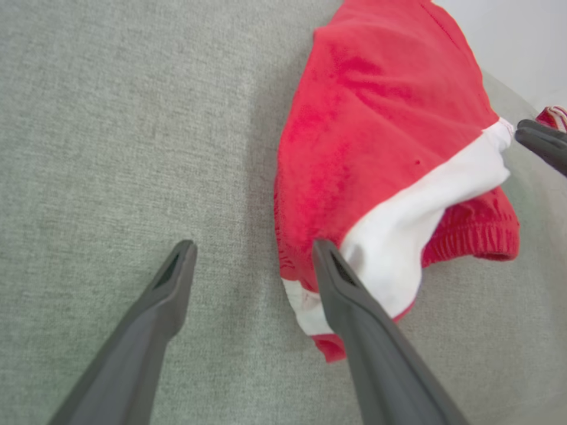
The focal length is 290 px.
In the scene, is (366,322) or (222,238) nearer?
(366,322)

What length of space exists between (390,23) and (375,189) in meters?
0.127

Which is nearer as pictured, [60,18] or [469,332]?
[60,18]

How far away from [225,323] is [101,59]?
12.1 cm

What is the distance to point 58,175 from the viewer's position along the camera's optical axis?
9.1 centimetres

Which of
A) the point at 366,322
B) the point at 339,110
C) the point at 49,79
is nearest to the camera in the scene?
the point at 366,322

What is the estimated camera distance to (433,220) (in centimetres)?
11.8

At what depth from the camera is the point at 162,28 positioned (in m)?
0.131

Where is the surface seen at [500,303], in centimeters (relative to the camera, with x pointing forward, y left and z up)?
(21.3, -14.8, -6.3)

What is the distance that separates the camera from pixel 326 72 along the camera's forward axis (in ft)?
0.476

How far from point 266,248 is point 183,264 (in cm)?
4.6

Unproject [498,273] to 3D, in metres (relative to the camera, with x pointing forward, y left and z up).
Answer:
(0.219, -0.152, -0.043)

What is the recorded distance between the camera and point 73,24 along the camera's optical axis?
108mm

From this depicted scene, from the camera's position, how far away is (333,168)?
4.83 inches

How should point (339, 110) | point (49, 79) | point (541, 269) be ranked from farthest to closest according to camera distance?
point (541, 269) → point (339, 110) → point (49, 79)

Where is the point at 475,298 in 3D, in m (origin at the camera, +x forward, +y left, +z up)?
(0.200, -0.124, -0.056)

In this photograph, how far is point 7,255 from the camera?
78 millimetres

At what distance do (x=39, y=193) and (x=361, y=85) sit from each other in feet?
0.473

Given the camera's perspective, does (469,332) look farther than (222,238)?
Yes

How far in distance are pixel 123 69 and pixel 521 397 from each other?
31.0cm

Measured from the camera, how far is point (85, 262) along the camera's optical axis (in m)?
0.089

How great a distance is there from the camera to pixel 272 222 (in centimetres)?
12.9

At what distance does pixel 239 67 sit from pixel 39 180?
0.107 meters
